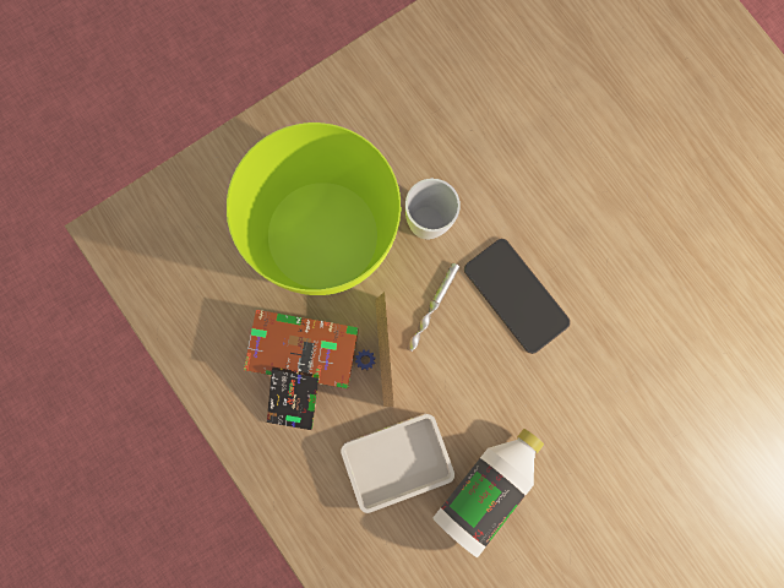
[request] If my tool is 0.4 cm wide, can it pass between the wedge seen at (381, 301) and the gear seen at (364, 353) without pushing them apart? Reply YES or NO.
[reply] YES
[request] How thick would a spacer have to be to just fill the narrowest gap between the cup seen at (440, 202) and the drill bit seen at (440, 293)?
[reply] Approx. 3.8 cm
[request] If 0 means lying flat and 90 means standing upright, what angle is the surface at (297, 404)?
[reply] Approx. 36°
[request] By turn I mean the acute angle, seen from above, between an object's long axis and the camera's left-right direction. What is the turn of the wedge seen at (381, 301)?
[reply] Approx. 85°
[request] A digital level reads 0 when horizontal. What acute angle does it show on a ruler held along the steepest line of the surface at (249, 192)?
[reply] Approx. 82°
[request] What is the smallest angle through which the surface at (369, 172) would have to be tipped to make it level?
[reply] Approx. 81°
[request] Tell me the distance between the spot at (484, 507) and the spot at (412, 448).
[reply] Approx. 11.6 cm
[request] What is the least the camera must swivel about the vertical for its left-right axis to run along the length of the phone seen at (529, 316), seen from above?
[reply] Approx. 53°
